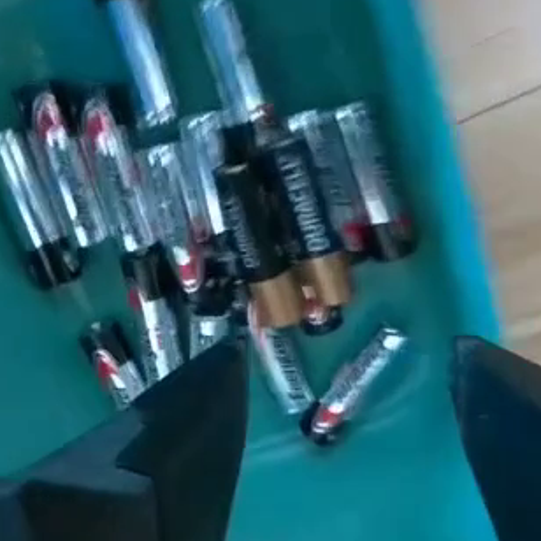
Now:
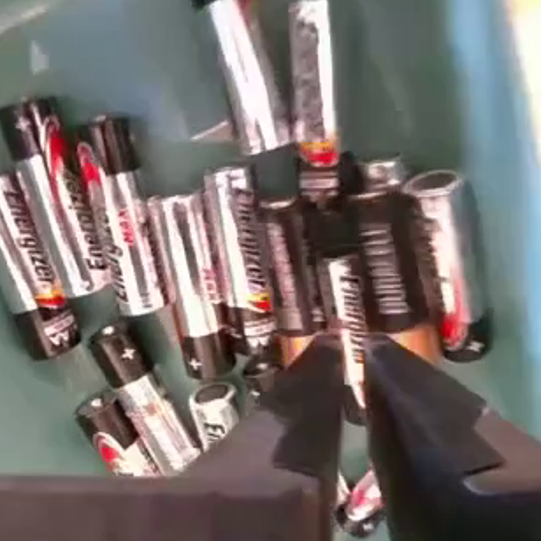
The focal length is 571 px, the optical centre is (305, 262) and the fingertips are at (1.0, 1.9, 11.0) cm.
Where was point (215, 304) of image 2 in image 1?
[193, 241]
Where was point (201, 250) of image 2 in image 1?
[179, 194]
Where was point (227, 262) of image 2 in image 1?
[203, 202]
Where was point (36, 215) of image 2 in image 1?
[44, 172]
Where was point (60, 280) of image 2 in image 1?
[65, 225]
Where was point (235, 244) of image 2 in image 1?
[209, 185]
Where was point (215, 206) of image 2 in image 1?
[190, 152]
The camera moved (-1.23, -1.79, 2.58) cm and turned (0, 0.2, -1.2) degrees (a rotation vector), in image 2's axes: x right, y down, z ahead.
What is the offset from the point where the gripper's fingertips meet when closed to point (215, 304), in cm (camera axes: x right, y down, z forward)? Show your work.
In image 1: (193, 241)
Lens distortion: small
With the camera's turn undone = (193, 241) rotated by (0, -0.2, 1.2) degrees = (191, 239)
Shift in y = 239 - 304 = -65 px
Pixels from centre = 239 - 262 = -23 px
Depth = (focal length * move down - pixels from centre * move ahead) / shift = (571 * (-1.79) - (-23) * 2.58) / (-65) = (-1022.09 - (-59.34)) / (-65) = -962.75 / (-65) = 14.8 cm
Right of the camera = (x - centre x) * depth / focal length = (215 - 305) * 14.8 / 571 = -2.3 cm
Down from the camera = (y - centre y) * depth / focal length = (304 - 262) * 14.8 / 571 = 1.1 cm
From the fingertips = (right, down, depth) - fingertips = (-2.3, 1.1, 14.8) - (1.0, 1.9, 11.0) = (-3.3, -0.8, 3.8) cm
Between the fingers? no
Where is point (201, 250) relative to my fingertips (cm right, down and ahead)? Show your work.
In image 1: (179, 194)
Lens distortion: small
With the camera's turn undone = (179, 194) rotated by (0, -0.2, 1.2) degrees = (178, 191)
Shift in y = 191 - 250 = -59 px
Pixels from centre = 191 - 262 = -71 px
Depth = (focal length * move down - pixels from centre * move ahead) / shift = (571 * (-1.79) - (-71) * 2.58) / (-59) = (-1022.09 - (-183.18)) / (-59) = -838.91 / (-59) = 14.2 cm
Right of the camera = (x - centre x) * depth / focal length = (201 - 305) * 14.2 / 571 = -2.6 cm
Down from the camera = (y - centre y) * depth / focal length = (250 - 262) * 14.2 / 571 = -0.3 cm
From the fingertips = (right, down, depth) - fingertips = (-2.6, -0.3, 14.2) - (1.0, 1.9, 11.0) = (-3.6, -2.2, 3.2) cm
Between the fingers? no
